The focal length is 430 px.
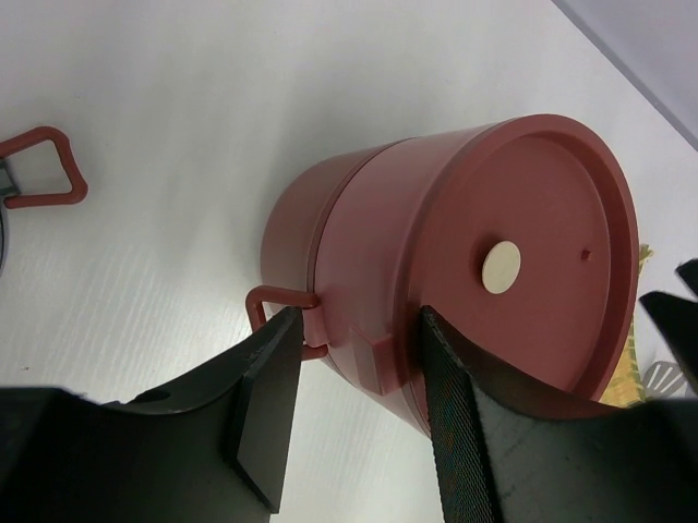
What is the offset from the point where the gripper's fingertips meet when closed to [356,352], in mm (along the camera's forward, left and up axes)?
(1, 0, -13)

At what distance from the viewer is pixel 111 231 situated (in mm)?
233

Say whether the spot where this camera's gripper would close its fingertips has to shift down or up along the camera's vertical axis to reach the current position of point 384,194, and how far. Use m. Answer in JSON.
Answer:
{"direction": "up", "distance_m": 0.044}

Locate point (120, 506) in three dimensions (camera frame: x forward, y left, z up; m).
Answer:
(0.046, 0.026, -0.027)

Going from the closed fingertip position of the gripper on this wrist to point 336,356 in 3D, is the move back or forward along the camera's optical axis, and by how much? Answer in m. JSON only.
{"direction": "forward", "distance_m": 0.031}

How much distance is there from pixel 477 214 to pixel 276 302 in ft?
0.31

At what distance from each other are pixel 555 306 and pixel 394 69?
0.700 ft

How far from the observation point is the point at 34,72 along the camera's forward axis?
0.21m

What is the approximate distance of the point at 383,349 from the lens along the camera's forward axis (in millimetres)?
138

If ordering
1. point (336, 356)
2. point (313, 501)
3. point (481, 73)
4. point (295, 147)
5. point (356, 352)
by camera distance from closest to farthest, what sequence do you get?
point (356, 352), point (336, 356), point (295, 147), point (313, 501), point (481, 73)

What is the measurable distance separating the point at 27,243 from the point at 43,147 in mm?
49

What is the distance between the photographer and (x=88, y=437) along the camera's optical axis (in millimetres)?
41

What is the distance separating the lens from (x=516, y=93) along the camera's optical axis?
15.12 inches

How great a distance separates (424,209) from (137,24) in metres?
0.20

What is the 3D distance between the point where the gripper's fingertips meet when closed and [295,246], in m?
0.07

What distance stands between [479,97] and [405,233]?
27.4 centimetres

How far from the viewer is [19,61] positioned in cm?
20.5

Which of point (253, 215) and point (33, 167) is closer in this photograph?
point (33, 167)

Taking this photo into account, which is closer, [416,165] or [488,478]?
[488,478]

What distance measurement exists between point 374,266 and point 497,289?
0.06m

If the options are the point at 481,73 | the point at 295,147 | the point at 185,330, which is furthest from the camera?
the point at 481,73

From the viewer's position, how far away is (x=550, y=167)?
17.5 centimetres

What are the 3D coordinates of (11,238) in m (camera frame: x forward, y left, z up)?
(0.211, 0.172, 0.012)

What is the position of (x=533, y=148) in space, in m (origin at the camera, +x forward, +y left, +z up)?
(0.167, -0.071, 0.045)

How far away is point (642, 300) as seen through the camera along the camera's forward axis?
0.27 m

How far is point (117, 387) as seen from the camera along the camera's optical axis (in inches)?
9.61

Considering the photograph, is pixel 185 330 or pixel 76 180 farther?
pixel 185 330
